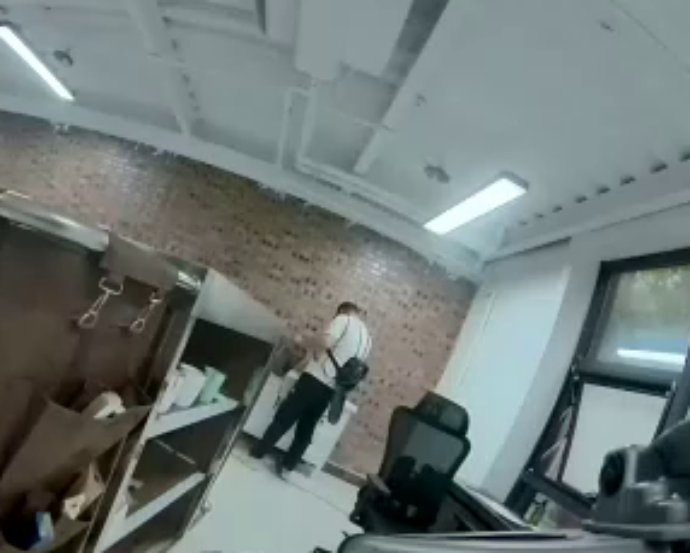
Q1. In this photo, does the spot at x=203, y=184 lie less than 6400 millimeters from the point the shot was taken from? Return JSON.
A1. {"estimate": true}

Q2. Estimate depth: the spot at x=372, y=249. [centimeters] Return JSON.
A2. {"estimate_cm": 384.4}

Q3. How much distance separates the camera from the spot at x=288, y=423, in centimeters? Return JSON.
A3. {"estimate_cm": 263.5}

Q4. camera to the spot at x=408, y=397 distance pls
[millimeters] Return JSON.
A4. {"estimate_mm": 3728}

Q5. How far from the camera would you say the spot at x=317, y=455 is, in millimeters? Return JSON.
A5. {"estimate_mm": 2941}

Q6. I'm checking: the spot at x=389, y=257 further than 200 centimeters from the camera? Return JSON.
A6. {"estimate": true}

